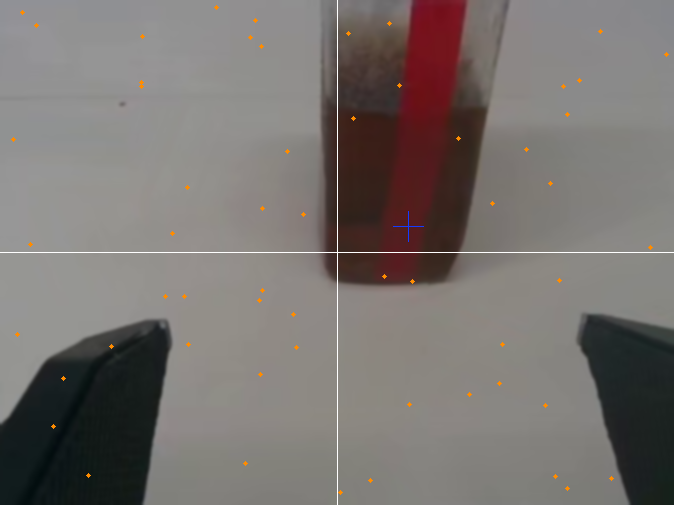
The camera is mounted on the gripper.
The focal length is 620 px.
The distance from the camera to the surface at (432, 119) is 16.0 centimetres.
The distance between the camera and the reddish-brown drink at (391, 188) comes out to 16.9 centimetres.
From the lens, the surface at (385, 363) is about 16.1 centimetres away.
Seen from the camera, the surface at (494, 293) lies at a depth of 18.3 centimetres.
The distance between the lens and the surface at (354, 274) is 18.5 centimetres.
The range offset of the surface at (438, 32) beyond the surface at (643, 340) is 6.4 centimetres.
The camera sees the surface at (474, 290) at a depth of 18.4 centimetres.
